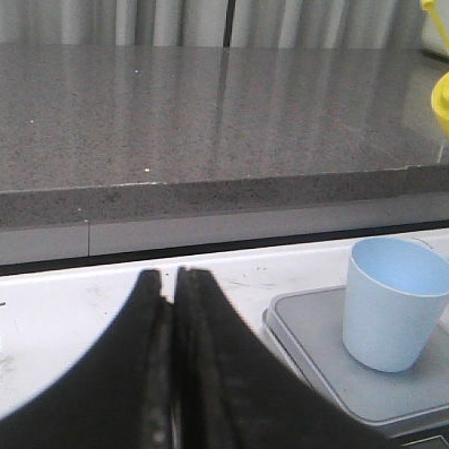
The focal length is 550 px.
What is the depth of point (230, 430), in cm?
6.5
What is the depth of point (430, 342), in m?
0.465
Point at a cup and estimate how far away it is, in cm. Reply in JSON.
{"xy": [402, 303], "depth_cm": 38.4}
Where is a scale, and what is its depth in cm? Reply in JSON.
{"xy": [442, 406], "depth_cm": 40.1}
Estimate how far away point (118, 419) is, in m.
0.064
